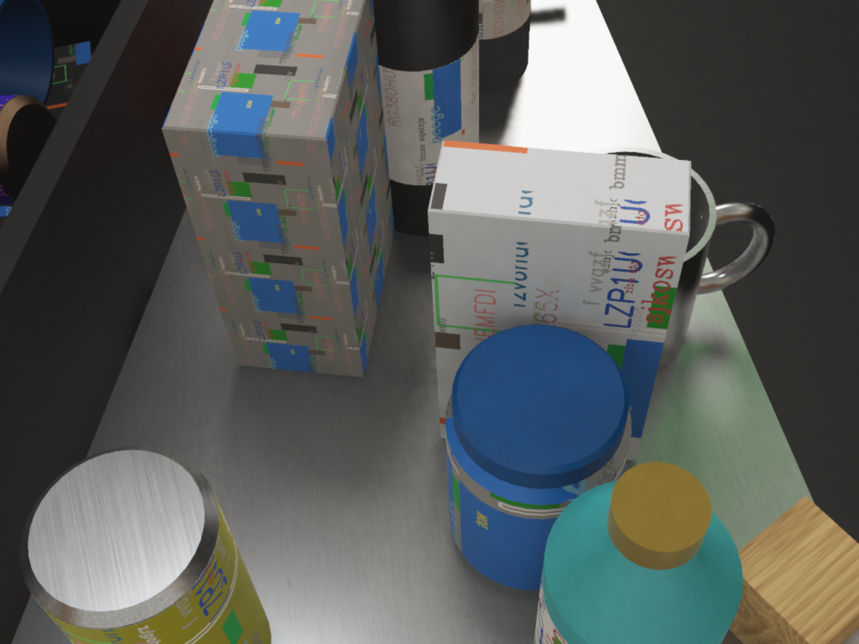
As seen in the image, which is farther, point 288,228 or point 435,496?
point 435,496

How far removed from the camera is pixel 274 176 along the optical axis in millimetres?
424

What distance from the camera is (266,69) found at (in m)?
0.428

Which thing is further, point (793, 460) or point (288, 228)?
point (793, 460)

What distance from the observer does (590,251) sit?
38.7 cm

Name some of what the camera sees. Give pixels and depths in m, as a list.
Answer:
- box (557, 254): 0.391 m
- jar (529, 443): 0.388 m

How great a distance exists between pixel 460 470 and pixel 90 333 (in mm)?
200

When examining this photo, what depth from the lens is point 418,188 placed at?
1.829 feet

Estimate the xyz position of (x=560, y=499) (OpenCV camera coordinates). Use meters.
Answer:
(0.048, 0.065, 0.396)

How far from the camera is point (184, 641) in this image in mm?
367

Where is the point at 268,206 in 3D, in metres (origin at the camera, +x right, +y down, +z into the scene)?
(-0.065, -0.047, 0.439)

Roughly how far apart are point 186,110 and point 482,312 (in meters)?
0.139

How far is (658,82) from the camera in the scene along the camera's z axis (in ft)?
3.296

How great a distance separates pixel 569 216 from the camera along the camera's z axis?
37.9 centimetres

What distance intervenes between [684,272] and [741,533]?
119 mm

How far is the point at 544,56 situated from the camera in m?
0.671

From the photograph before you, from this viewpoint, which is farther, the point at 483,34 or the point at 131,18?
the point at 483,34

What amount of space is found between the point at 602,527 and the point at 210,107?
0.707 feet
